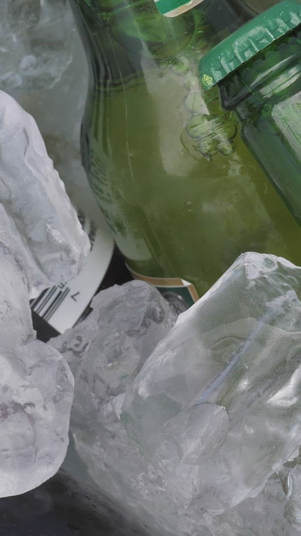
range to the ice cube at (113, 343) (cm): 25.5
